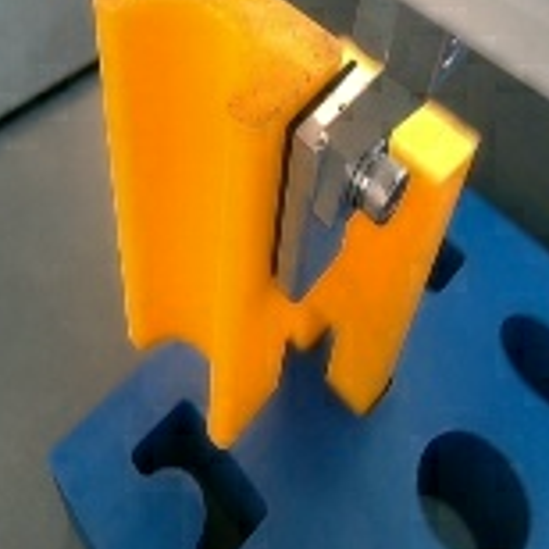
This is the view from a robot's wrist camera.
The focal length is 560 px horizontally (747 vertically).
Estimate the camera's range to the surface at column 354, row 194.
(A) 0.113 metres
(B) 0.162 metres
(A)

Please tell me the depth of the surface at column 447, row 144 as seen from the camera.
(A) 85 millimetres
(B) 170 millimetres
(B)

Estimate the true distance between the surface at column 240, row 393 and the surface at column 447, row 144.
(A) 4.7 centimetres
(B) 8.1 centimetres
(B)

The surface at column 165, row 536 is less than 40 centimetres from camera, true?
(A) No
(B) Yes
(B)

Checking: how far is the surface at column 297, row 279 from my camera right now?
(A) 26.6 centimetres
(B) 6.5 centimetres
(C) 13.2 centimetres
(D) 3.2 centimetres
(C)

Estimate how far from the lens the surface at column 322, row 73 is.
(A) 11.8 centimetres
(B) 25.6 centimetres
(A)

